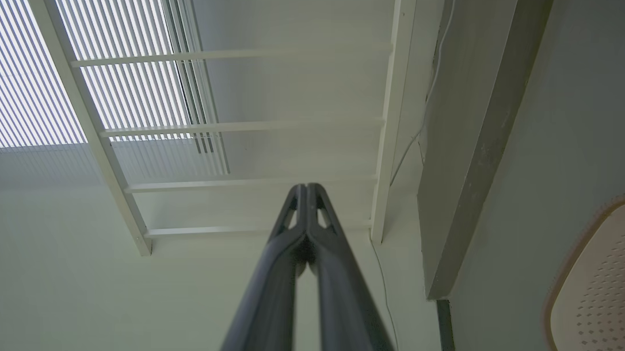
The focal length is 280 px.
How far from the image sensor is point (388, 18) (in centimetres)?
85.1

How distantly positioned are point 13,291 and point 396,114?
150.0cm

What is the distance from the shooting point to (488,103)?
62.7 cm

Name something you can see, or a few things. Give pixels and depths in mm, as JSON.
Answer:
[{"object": "laundry basket", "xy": [591, 285], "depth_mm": 386}]

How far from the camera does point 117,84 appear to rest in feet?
2.51

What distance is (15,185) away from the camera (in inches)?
42.72

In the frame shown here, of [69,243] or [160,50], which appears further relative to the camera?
[69,243]

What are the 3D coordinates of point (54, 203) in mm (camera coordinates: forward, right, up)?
(1072, -1053, -117)

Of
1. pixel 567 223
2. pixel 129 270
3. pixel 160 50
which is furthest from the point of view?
pixel 129 270

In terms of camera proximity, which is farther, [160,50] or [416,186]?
[416,186]

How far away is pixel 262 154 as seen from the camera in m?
1.05

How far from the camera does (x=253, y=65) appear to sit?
0.90m

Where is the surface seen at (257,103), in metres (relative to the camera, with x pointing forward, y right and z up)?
(0.965, -0.190, 0.252)

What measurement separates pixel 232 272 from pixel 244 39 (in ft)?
2.60

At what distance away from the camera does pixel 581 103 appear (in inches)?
19.14

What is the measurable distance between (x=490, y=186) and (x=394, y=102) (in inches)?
12.93

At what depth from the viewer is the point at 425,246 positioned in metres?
1.00

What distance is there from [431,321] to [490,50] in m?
0.86
